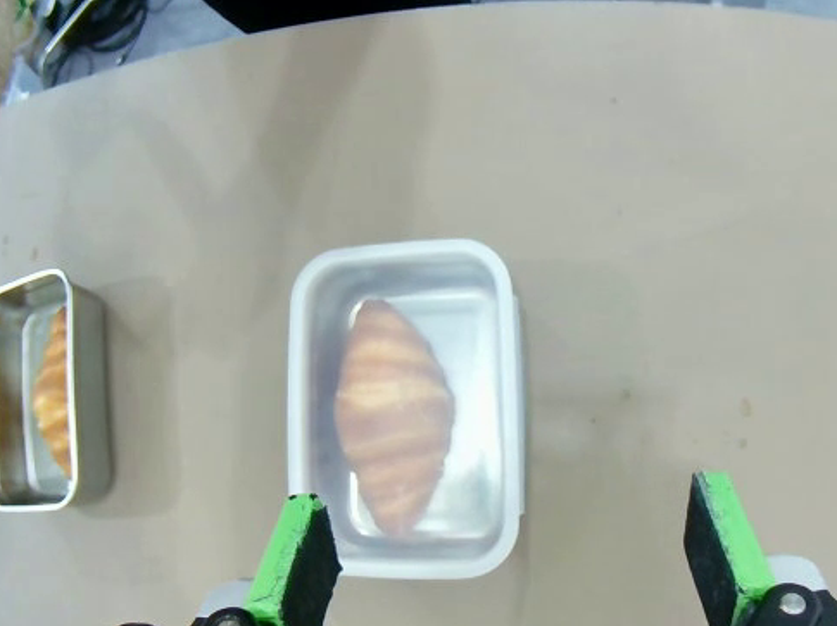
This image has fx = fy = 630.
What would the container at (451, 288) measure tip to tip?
Best guess, 0.194 metres.
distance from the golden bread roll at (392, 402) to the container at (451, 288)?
Roughly 0.088 metres.
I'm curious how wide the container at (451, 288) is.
About 0.136 metres, judging by the image.
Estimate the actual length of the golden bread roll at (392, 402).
0.139 metres or so.
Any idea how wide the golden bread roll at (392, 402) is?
0.071 metres wide.
